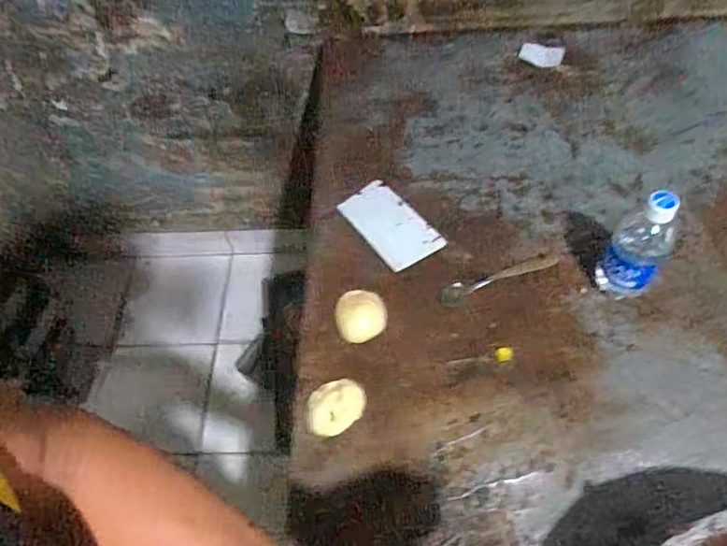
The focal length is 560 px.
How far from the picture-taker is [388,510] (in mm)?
605

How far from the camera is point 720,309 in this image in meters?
0.694

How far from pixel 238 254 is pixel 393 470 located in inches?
46.94

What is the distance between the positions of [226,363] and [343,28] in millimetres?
925

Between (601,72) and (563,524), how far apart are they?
0.691 m

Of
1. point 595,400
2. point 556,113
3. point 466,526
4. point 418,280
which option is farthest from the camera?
point 556,113

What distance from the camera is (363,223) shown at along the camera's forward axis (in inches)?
31.25

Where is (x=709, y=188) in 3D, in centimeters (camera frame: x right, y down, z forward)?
(49.0, -12.0, 79.4)

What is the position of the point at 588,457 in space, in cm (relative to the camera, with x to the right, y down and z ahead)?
(24.8, 20.4, 61.9)

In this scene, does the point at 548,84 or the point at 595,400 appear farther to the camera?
the point at 548,84

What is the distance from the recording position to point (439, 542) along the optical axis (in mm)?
586

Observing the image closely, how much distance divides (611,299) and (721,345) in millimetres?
131

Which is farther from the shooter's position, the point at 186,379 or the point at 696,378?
the point at 186,379

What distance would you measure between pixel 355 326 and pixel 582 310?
0.288 m

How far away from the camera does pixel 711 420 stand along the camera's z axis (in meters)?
0.621

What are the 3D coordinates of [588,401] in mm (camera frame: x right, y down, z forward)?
(261, 149, 653)

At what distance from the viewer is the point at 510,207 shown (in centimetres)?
80.3

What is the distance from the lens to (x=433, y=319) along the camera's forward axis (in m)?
0.720

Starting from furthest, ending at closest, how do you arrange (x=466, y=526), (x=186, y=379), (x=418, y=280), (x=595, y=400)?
(x=186, y=379) → (x=418, y=280) → (x=595, y=400) → (x=466, y=526)

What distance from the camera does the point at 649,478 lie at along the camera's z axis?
0.598m

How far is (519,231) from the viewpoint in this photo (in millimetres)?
777

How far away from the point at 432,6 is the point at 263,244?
89.0 cm

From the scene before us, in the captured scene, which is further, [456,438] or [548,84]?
[548,84]
